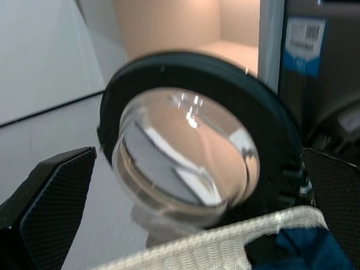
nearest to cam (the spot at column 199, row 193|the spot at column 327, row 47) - The spot at column 327, row 47
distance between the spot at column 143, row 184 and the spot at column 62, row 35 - 141.2 centimetres
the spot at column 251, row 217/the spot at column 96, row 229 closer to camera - The spot at column 251, row 217
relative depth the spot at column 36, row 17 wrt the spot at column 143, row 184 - 90.3 centimetres
